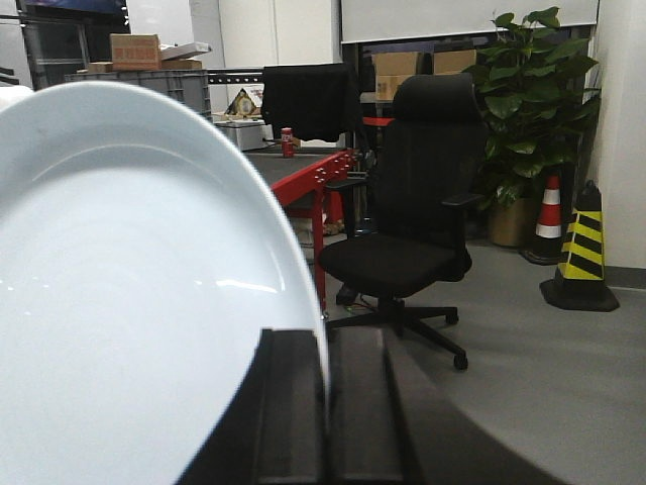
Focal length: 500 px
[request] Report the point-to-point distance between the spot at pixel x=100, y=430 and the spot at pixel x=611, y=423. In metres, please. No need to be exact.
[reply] 1.9
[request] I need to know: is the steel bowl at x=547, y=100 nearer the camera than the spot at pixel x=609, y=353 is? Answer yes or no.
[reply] no steel bowl in view
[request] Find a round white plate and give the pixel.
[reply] x=131, y=292
